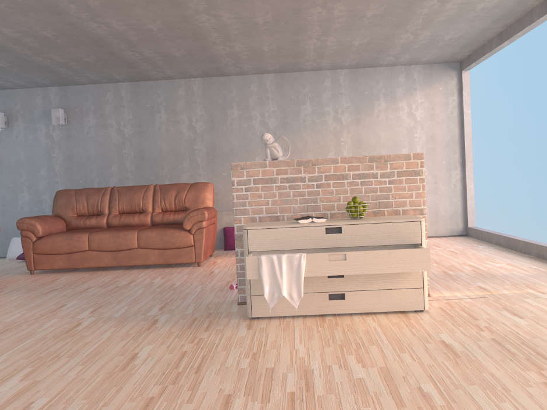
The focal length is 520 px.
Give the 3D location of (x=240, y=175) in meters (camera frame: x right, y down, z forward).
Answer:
(-0.24, -0.22, 3.80)

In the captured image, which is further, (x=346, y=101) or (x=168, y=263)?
(x=346, y=101)

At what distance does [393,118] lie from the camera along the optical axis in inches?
289

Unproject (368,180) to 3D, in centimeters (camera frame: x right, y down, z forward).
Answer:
(69, -18, 376)

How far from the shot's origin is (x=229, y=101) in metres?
7.42

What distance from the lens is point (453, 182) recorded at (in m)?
7.34

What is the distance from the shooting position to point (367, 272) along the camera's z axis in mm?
3126

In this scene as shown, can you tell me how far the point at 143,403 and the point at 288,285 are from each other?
123 cm

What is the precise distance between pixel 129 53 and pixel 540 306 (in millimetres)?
4890

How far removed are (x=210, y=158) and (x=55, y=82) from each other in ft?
7.87

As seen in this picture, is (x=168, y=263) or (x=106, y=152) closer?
(x=168, y=263)

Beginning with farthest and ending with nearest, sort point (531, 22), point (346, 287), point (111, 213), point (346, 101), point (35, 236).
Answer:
point (346, 101), point (111, 213), point (35, 236), point (531, 22), point (346, 287)

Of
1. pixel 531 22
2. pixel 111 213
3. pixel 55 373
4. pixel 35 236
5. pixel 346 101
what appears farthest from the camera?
pixel 346 101

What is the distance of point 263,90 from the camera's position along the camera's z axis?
24.3 ft

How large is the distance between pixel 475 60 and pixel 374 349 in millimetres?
5225

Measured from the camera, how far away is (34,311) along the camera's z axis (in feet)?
13.1

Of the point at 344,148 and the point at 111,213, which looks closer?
the point at 111,213

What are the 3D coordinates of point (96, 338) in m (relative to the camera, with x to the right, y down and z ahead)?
(-1.08, 0.81, 3.15)

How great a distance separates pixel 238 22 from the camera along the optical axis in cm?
499

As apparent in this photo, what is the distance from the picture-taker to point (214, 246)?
6616 mm

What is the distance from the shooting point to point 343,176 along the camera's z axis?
3.77 meters

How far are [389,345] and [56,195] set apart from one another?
17.2 ft

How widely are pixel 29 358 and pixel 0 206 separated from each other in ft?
18.2
